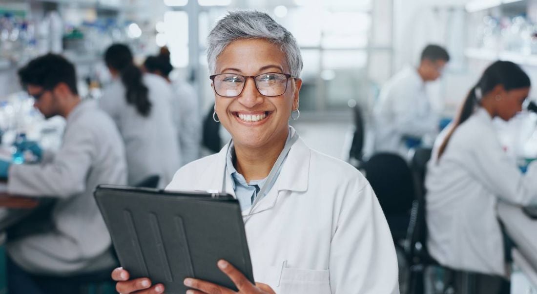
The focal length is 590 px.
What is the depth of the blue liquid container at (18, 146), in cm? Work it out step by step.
Edge pixels: (20, 132), (18, 163)
Actual span ≈ 14.6 cm
Apparent span = √((20 − 18)² + (163 − 132)²) = 31 px
Depth = focal length × actual span ÷ apparent span = 590 × 14.6 ÷ 31 = 277.9 cm
